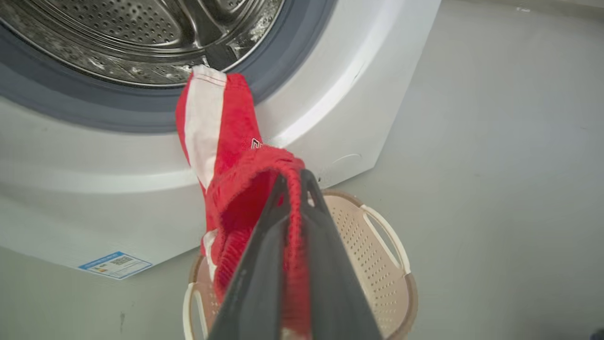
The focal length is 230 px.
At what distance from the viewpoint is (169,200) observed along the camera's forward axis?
33.6cm

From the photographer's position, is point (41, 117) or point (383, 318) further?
point (383, 318)

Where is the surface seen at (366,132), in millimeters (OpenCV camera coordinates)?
(122, -57, 423)

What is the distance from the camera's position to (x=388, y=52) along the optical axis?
29.8 centimetres

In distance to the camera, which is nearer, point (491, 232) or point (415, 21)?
point (415, 21)

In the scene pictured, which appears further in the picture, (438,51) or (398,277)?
(438,51)

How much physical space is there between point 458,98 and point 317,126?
66.3 cm

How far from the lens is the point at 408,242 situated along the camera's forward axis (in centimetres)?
49.8

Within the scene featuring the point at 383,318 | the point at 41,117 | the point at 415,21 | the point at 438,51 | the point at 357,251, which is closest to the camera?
the point at 41,117

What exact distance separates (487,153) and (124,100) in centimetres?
79.9

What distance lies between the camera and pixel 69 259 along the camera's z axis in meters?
0.339

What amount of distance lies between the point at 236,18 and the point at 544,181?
2.868ft

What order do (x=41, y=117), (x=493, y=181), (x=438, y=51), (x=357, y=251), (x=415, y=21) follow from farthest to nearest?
1. (x=438, y=51)
2. (x=493, y=181)
3. (x=357, y=251)
4. (x=415, y=21)
5. (x=41, y=117)

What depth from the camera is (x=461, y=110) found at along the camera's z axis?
722mm

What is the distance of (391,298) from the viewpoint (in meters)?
0.361

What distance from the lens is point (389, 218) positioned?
0.532 meters

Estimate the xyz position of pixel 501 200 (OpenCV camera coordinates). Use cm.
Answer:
(48.2, 8.8, 53.7)

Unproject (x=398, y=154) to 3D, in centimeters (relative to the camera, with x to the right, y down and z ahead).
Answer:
(27.2, -2.5, 63.9)

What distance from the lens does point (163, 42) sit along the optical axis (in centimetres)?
54.0

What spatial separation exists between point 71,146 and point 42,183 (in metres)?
0.052

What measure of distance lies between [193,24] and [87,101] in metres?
0.424

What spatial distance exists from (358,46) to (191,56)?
449 mm

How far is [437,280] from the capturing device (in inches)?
17.81
